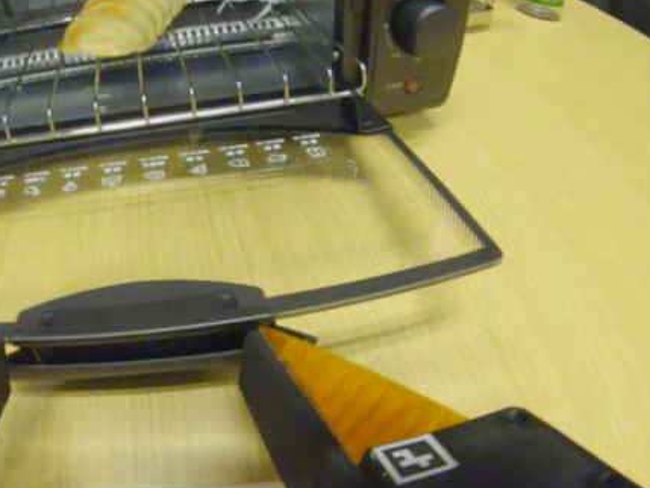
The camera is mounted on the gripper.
the spot at pixel (12,67) depth from viewpoint:
24.7 cm
closer: the spot at pixel (44,281) or the door handle at pixel (137,311):
the door handle at pixel (137,311)
the spot at pixel (34,90) depth (from camera):
23.6 cm
